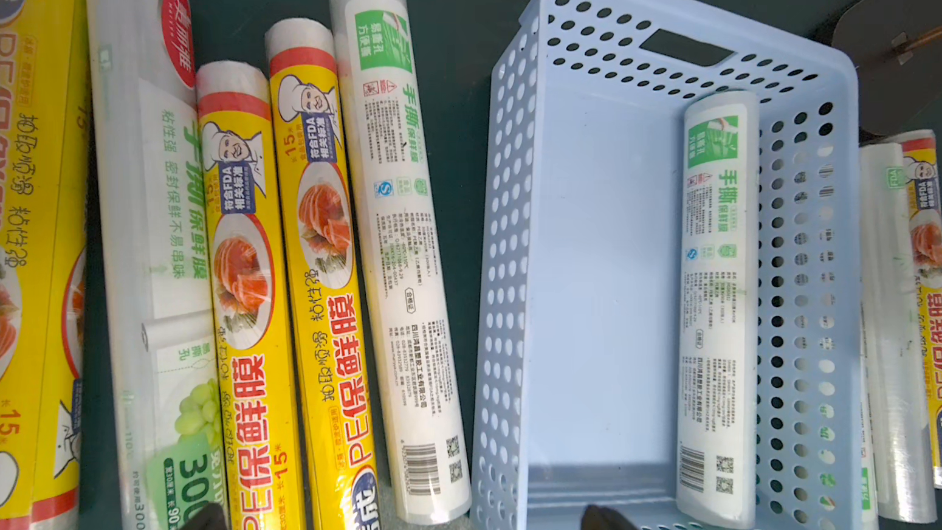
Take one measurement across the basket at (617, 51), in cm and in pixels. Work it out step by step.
Actual size: about 25.9 cm
Edge pixels: (481, 296), (860, 294)
Apparent size = sqrt((860 - 481)^2 + (296 - 294)^2) = 379 px
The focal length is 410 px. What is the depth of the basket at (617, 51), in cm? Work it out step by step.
Distance = focal length * actual size / apparent size = 410 * 25.9 / 379 = 28.0 cm
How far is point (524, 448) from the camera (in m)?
0.212
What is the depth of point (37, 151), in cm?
19.7
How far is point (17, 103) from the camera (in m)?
0.195
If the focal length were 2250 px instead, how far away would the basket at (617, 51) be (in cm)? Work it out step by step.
Distance = focal length * actual size / apparent size = 2250 * 25.9 / 379 = 153.8 cm
